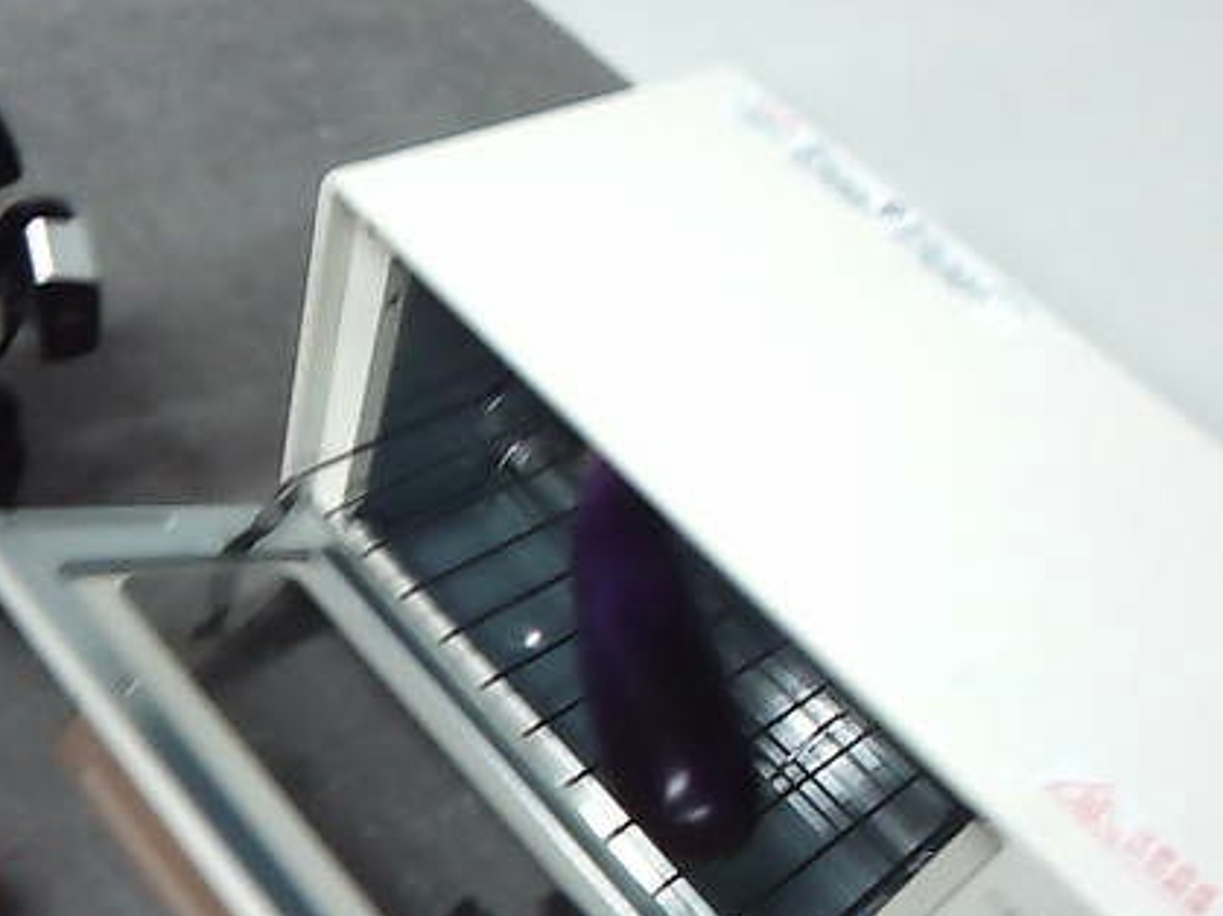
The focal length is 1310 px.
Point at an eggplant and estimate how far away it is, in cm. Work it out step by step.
Position in the image: (669, 730)
Edge pixels: (585, 682), (708, 637)
Size in the image = √((708 - 585)² + (682 - 637)²) = 131 px
True size ≈ 4.8 cm
Distance from the camera = focal length × true size / size in the image = 1310 × 4.8 / 131 = 48.0 cm
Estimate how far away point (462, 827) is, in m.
0.531
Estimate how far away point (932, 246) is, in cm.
49.8
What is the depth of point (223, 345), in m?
0.667
